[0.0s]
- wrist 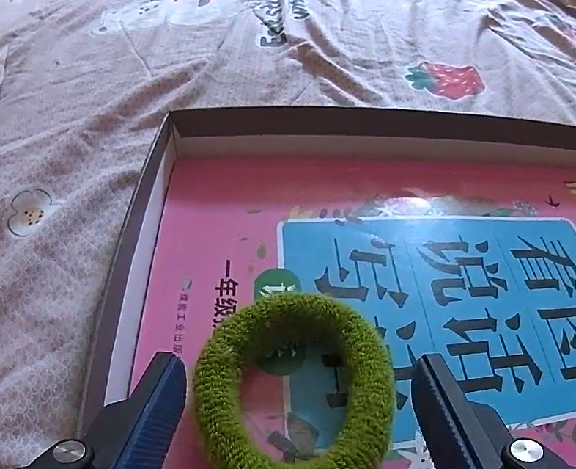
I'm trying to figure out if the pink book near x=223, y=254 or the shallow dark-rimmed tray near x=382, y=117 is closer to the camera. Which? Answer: Looks like the pink book.
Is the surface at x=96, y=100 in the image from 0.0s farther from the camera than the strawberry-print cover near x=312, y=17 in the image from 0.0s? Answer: no
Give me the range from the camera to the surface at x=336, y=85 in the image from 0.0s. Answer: 315 mm from the camera.
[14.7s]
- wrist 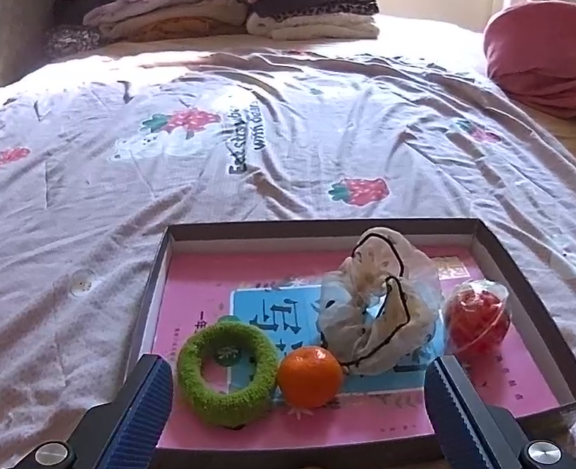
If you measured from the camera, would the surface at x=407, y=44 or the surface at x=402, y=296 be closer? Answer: The closer one is the surface at x=402, y=296.
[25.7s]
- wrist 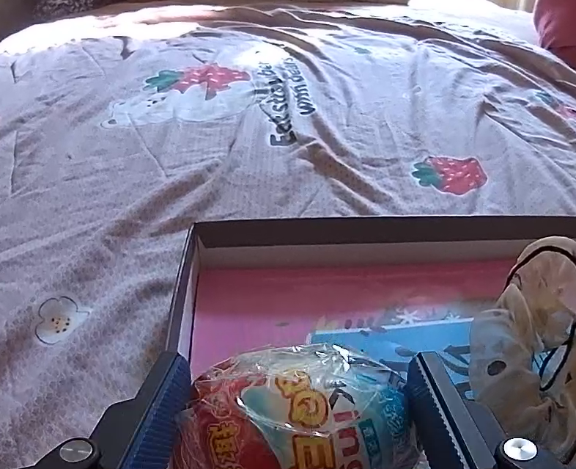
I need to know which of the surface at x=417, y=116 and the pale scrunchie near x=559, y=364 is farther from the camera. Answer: That's the surface at x=417, y=116.
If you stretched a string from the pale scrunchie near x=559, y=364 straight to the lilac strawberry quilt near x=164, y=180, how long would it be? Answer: 277 mm or so.
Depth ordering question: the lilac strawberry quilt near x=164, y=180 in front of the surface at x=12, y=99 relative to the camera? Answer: yes
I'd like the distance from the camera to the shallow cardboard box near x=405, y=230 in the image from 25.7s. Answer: The shallow cardboard box near x=405, y=230 in the image from 25.7s sits about 262 mm away.
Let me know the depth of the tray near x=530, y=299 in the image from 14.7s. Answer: About 328 mm.
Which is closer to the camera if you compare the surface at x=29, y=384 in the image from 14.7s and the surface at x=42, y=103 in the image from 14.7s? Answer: Looks like the surface at x=29, y=384 in the image from 14.7s.
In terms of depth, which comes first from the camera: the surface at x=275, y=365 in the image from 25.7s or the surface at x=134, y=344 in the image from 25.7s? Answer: The surface at x=275, y=365 in the image from 25.7s.
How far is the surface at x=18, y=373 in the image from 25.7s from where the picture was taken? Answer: Somewhere near 185 mm.
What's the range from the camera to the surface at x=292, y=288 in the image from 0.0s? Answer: About 190 mm.
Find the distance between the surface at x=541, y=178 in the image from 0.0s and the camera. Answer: It's about 248 mm away.
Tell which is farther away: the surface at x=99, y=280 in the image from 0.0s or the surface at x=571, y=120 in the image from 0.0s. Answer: Probably the surface at x=571, y=120 in the image from 0.0s.
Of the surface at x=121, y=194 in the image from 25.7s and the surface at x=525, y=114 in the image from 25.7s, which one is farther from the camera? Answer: The surface at x=525, y=114 in the image from 25.7s is deeper.
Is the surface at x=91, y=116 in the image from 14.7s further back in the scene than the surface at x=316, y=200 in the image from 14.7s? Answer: yes
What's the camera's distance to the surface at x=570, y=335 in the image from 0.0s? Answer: 171 mm from the camera.
